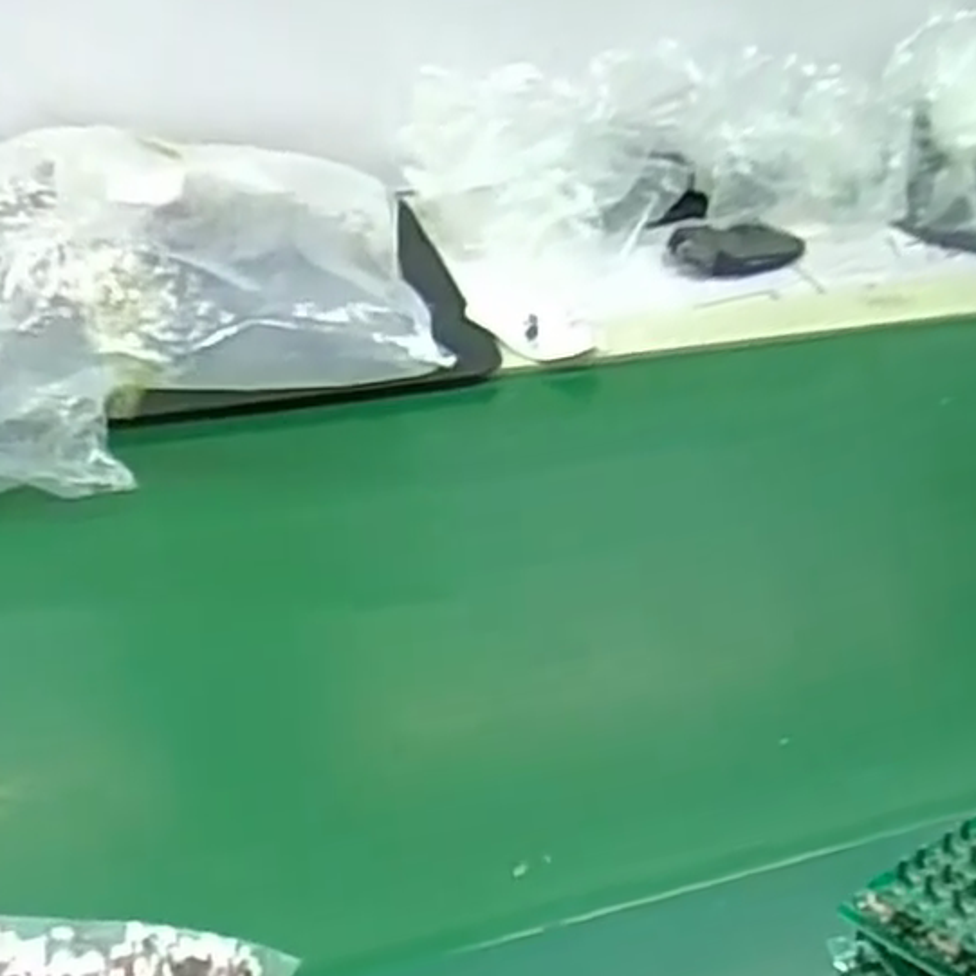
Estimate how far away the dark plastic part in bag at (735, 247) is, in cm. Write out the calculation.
Endpoints: (666, 252), (805, 249)
True size ≈ 10.6 cm
Size in pixels = √((805 - 666)² + (252 - 249)²) = 139 px
Focal length ≈ 1140 px
Depth = focal length × true size / size in pixels = 1140 × 10.6 / 139 = 86.9 cm
